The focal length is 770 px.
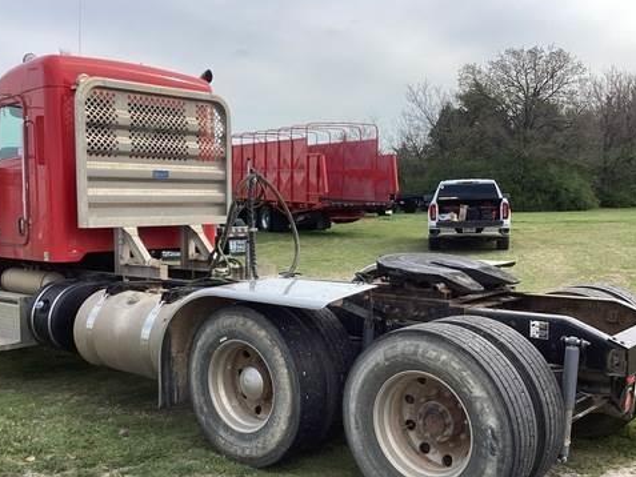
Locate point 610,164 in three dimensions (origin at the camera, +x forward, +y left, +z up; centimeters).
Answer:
(4703, -1734, 438)

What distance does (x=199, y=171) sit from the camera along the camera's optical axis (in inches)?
274

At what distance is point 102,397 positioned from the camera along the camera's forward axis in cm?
609

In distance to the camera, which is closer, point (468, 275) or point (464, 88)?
point (468, 275)

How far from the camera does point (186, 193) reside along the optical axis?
6.87 meters

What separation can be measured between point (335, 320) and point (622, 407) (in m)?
1.63

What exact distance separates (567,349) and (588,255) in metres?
12.8

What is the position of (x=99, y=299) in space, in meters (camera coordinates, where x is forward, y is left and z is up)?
(5.92, 1.70, -0.47)

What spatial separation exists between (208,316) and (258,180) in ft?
5.21

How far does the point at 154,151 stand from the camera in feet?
21.8

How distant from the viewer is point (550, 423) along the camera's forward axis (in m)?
3.62

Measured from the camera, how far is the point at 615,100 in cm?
5608

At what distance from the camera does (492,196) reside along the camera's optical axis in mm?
18435

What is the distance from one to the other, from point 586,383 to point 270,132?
19.7 metres

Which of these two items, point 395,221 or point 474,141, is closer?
point 395,221

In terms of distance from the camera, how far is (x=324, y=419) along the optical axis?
4389mm

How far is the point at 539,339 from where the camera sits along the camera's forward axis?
4.09m

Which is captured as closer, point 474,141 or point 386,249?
point 386,249

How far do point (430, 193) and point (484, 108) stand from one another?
9205 mm

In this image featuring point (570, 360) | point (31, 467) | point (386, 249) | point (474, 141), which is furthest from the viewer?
point (474, 141)

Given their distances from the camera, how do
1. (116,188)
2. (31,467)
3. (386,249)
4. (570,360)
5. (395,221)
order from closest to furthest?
1. (570,360)
2. (31,467)
3. (116,188)
4. (386,249)
5. (395,221)

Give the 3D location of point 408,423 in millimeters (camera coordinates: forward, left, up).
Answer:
(3991, -469, -956)

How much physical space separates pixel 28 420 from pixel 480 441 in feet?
11.2
